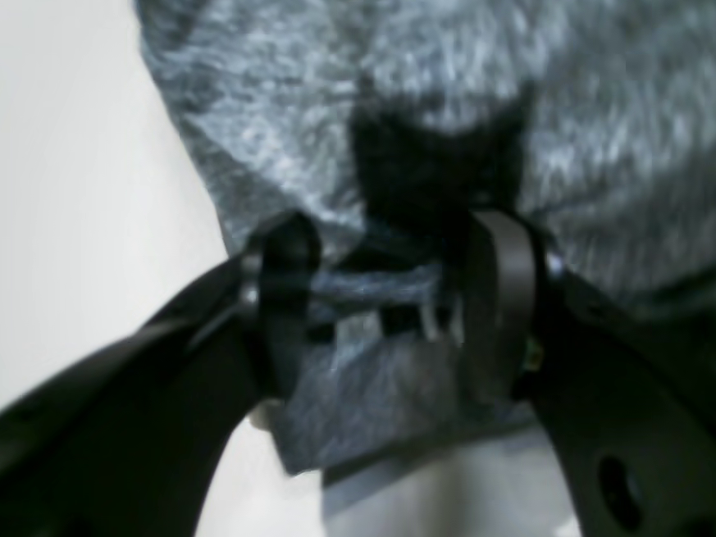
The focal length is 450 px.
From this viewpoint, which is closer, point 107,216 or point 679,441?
point 679,441

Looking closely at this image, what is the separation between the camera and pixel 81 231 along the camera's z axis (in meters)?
0.166

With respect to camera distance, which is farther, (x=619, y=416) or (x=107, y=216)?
(x=107, y=216)

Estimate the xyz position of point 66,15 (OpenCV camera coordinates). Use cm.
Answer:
(-10.1, -8.8, 16.4)

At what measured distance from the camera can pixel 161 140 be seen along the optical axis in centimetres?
15.9

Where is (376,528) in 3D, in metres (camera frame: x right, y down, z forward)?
(0.006, 0.080, 0.135)

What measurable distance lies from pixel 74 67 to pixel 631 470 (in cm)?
19.9

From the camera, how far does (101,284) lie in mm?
166

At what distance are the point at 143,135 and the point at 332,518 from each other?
0.141m

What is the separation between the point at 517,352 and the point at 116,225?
144 millimetres

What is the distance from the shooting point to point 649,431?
2.25 inches

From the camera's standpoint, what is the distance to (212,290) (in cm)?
8.7

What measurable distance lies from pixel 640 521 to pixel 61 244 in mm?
186

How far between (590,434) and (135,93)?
0.169 metres

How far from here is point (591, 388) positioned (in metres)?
0.070

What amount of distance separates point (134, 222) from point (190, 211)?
0.071ft

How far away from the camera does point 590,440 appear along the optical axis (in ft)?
0.231

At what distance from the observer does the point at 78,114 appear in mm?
165

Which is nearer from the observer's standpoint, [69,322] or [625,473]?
[625,473]

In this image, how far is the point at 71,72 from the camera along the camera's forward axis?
164 millimetres

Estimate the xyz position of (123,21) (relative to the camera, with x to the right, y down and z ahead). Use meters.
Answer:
(-0.079, -0.084, 0.159)
